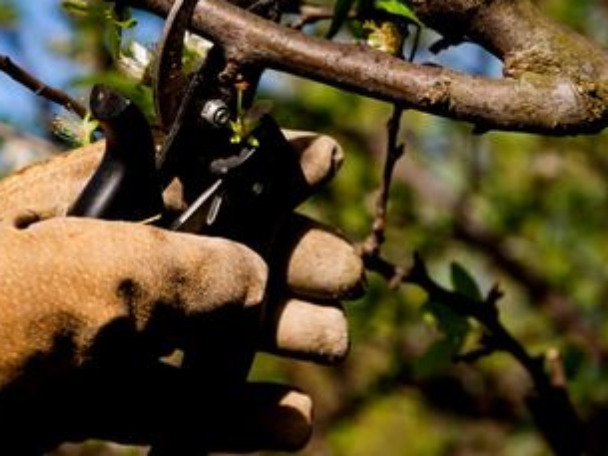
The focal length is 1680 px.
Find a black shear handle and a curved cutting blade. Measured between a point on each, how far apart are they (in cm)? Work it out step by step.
Black shear handle: at (120, 164), depth ≈ 53.1 cm
Curved cutting blade: at (174, 52), depth ≈ 52.4 cm
Offset across the image ≈ 3.9 cm
Depth offset = 53.1 − 52.4 = 0.7 cm
Total distance = √(offset across the image² + depth offset²) = √(3.9² + 0.7²) = 4.0 cm
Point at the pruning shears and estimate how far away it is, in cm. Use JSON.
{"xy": [202, 168], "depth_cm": 55.0}
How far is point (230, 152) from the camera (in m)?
0.55
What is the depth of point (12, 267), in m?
0.50
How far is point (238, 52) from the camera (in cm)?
51.9
